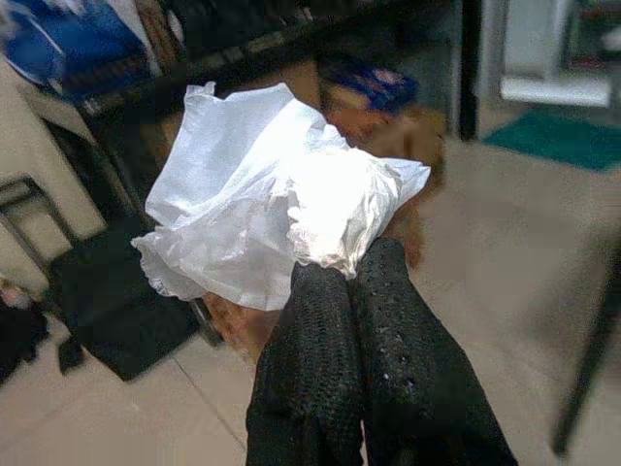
**please estimate depth for the crumpled white tissue seen at (262, 209)**
The camera sees the crumpled white tissue seen at (262, 209) at a depth of 119 millimeters.

**please estimate depth for the point at (261, 377)**
The camera sees the point at (261, 377) at a depth of 64 millimeters.

**please estimate depth for the point at (284, 262)**
The camera sees the point at (284, 262) at a depth of 123 millimeters.

**please estimate depth for the point at (62, 146)**
The camera sees the point at (62, 146) at a depth of 1169 millimeters.

